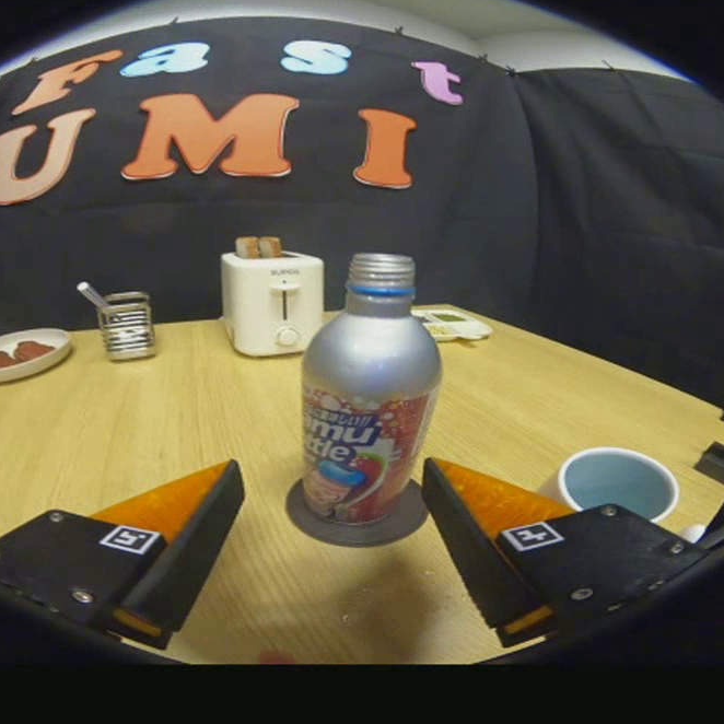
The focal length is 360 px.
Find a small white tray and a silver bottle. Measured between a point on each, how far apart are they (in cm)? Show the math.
Small white tray: pixel (453, 323), depth ≈ 55.4 cm
Silver bottle: pixel (370, 407), depth ≈ 14.0 cm
Offset across the image ≈ 20.9 cm
Depth offset = 55.4 − 14.0 = 41.4 cm
Straight-line distance = √(offset across the image² + depth offset²) = √(20.9² + 41.4²) = 46.4 cm
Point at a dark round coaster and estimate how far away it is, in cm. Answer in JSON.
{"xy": [355, 524], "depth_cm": 17.7}
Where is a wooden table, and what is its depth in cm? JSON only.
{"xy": [105, 429], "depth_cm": 26.2}
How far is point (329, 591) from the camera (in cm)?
13.5
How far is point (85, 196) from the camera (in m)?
0.48
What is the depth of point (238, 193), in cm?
55.6
